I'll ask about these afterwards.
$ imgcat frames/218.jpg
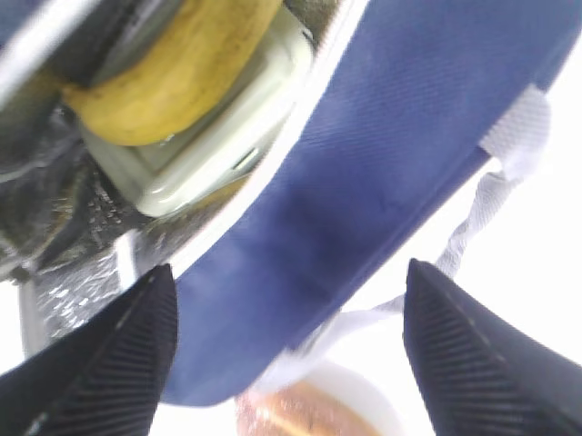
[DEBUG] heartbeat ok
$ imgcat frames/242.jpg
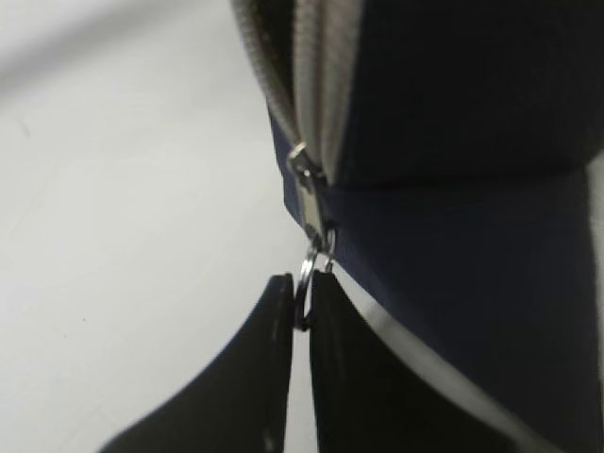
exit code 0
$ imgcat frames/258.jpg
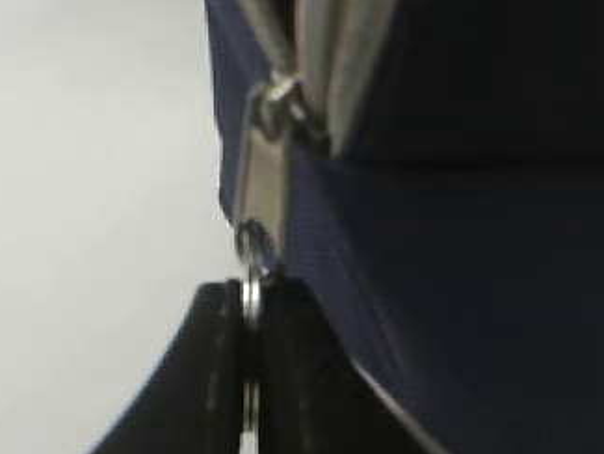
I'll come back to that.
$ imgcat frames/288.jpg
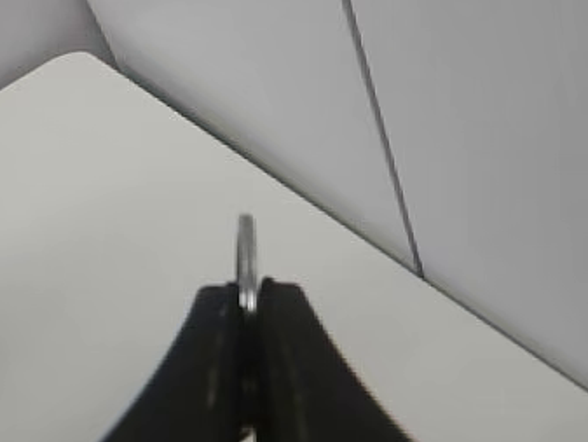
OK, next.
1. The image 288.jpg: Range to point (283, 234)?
Roughly 0.447 meters.
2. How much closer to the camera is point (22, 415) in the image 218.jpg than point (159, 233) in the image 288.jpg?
0.423 meters.
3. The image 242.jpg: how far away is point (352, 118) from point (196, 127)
Roughly 0.217 meters.
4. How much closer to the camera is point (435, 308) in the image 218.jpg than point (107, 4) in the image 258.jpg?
0.188 meters.
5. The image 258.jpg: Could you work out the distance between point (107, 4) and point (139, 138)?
Roughly 0.068 meters.
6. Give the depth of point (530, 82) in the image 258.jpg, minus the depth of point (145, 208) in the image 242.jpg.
-0.148 meters.
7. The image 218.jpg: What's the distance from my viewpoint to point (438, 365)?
Roughly 0.097 meters.
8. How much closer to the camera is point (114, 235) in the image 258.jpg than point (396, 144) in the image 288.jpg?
0.126 meters.
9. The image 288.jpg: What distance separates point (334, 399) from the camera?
Roughly 0.088 meters.
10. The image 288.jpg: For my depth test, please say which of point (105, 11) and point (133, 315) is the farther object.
Point (105, 11).
